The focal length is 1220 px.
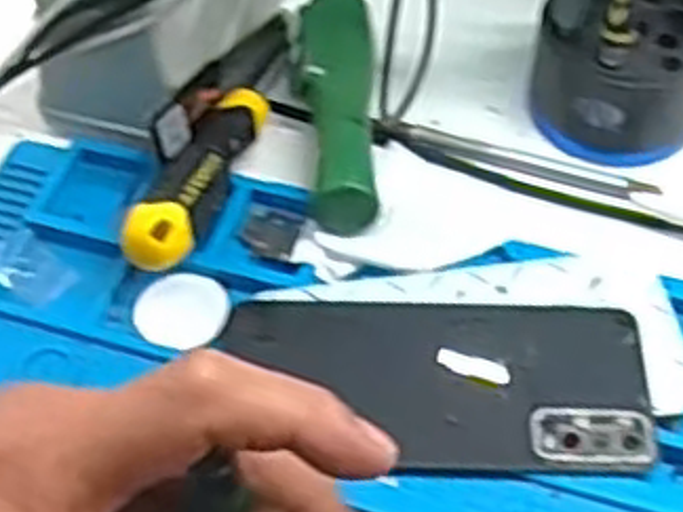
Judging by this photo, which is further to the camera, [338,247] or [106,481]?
[338,247]

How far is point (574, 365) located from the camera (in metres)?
0.46

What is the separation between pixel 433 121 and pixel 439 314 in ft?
0.39

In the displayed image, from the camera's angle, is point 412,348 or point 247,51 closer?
point 412,348

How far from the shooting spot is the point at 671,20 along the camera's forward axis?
52.8 cm

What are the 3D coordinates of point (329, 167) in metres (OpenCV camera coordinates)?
(-0.005, -0.037, 0.497)

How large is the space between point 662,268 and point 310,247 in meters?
0.14

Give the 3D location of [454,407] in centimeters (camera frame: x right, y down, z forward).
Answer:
(4.1, 5.5, 45.3)

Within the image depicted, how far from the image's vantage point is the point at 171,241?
47.5 centimetres

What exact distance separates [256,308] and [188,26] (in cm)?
12.6

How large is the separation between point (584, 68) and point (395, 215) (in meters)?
0.10

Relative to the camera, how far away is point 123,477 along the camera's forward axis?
288 mm

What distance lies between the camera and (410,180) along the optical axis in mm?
535

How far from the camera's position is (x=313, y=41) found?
1.806ft

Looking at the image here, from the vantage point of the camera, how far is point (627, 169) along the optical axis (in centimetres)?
53.8

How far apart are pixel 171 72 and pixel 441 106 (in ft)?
0.43

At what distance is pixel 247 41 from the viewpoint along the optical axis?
559 mm

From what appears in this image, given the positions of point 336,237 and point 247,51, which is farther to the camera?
point 247,51

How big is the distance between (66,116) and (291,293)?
141mm

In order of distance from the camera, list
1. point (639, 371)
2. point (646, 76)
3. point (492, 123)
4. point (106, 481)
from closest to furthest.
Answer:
1. point (106, 481)
2. point (639, 371)
3. point (646, 76)
4. point (492, 123)

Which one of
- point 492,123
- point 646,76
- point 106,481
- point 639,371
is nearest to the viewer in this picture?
point 106,481

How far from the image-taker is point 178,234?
1.560 ft

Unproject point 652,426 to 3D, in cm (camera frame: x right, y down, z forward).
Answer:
(11.2, 6.1, 44.8)
